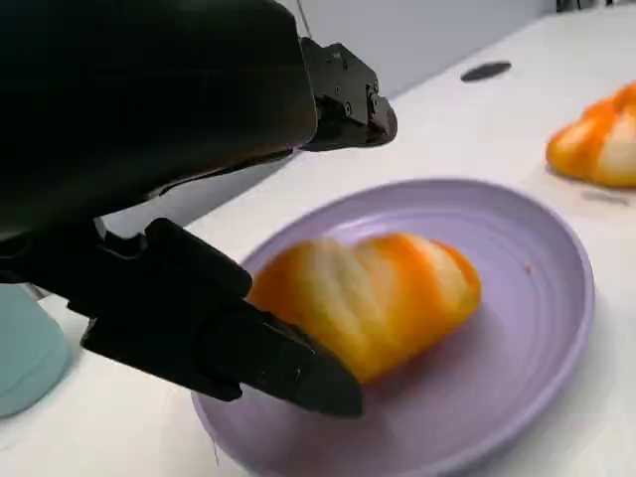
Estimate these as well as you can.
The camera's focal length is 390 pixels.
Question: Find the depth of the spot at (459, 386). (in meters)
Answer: 0.162 m

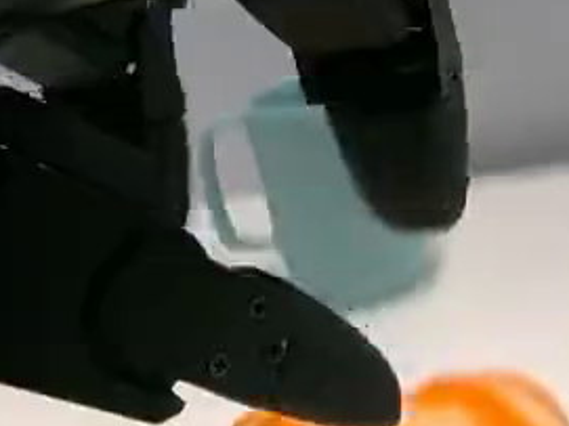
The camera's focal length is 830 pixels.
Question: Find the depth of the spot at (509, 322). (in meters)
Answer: 0.328 m

